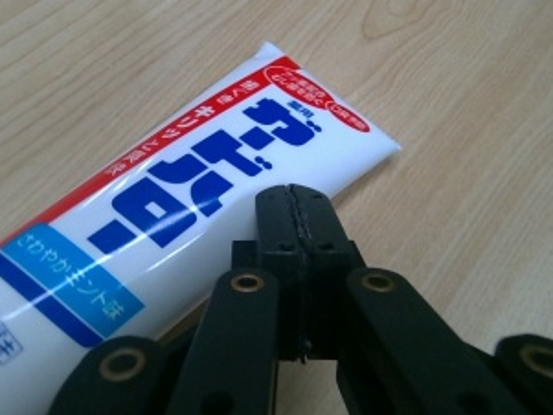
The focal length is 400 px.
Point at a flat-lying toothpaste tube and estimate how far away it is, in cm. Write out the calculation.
Pixel: (109, 265)
Edge pixels: (66, 197), (164, 329)
Size in pixels = sqrt((164 - 66)^2 + (329 - 197)^2) = 164 px
Real size ≈ 4.0 cm
Distance = focal length * real size / size in pixels = 400 * 4.0 / 164 = 9.8 cm
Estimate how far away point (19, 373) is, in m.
0.081
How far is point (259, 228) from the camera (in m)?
0.084
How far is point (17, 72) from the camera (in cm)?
14.5
